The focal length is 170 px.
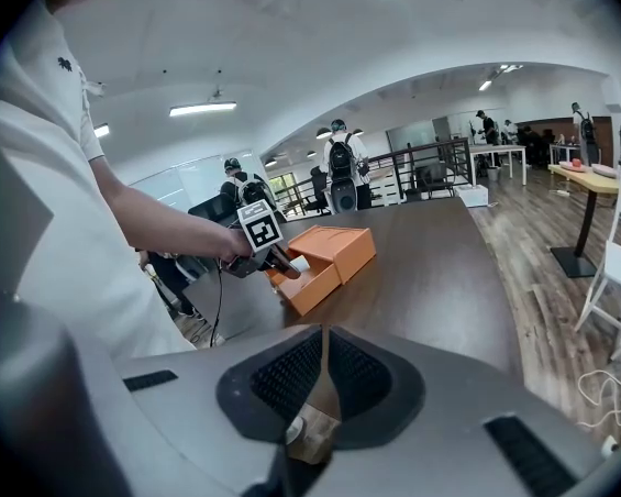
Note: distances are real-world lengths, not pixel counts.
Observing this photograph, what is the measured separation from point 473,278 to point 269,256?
0.416m

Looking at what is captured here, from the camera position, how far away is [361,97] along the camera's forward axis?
255.7 cm

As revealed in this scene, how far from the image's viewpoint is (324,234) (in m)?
0.535

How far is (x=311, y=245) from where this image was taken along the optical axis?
0.507 meters

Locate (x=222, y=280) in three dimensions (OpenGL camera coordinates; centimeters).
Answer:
(-41.8, -15.3, -73.8)

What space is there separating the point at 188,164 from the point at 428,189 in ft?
16.517

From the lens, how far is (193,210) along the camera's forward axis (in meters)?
1.063

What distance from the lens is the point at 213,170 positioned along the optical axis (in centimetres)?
368.3

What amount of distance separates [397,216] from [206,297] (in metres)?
0.873

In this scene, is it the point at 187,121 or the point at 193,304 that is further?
the point at 187,121

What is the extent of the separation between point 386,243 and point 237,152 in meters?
5.026

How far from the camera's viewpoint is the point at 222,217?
1.199m

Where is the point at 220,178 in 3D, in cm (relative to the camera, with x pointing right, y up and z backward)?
(-233.5, 178.1, -383.7)

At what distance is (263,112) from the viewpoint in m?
3.695

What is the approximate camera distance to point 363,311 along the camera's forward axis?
11.67 inches

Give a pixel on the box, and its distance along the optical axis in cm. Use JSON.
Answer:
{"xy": [331, 257], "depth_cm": 39.0}

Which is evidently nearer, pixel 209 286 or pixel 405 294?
pixel 405 294

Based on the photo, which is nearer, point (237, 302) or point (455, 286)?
point (455, 286)
